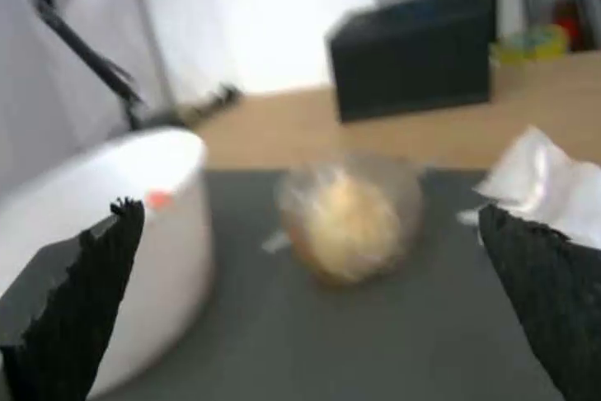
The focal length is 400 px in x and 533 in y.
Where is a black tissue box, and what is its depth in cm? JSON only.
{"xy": [412, 54], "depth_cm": 51.1}
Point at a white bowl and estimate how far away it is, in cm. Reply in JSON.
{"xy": [165, 273], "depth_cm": 30.0}
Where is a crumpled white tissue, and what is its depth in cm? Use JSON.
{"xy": [581, 199], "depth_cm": 27.8}
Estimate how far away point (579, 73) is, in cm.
49.4
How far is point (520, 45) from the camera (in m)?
0.845
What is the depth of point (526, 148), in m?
0.286
